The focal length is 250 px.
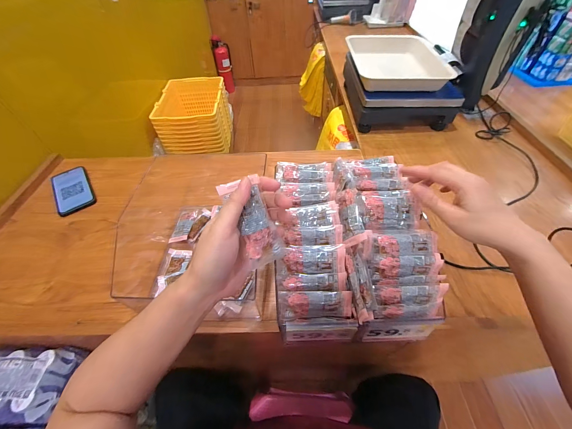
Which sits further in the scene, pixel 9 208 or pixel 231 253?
pixel 9 208

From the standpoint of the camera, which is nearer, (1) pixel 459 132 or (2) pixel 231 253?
(2) pixel 231 253

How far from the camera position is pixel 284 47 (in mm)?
2306

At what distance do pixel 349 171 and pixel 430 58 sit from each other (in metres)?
0.606

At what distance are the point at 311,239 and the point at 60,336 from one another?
482mm

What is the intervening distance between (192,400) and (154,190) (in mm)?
497

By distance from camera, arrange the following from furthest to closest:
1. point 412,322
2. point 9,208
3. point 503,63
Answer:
point 503,63
point 9,208
point 412,322

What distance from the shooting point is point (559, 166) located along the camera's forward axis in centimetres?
60.8

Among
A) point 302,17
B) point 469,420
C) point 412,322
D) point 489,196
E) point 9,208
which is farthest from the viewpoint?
point 302,17

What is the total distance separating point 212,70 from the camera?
2311 millimetres

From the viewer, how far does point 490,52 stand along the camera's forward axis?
0.671 m

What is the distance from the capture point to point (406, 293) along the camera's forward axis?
301mm

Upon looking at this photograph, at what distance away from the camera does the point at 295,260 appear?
1.053 ft

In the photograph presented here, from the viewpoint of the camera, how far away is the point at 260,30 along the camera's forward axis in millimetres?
2226

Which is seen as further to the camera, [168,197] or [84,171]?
[84,171]

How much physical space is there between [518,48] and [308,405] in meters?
1.044

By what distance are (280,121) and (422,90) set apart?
1649mm

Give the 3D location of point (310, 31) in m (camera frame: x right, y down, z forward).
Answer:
(0.175, -1.321, 1.791)

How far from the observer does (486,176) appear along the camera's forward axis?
62.1 cm

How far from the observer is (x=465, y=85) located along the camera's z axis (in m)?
0.761

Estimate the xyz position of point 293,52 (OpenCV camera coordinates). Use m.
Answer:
(0.068, -1.516, 2.325)

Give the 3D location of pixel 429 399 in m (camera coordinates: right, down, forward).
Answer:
(0.320, 0.414, 0.556)

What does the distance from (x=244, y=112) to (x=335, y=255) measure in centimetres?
219.4
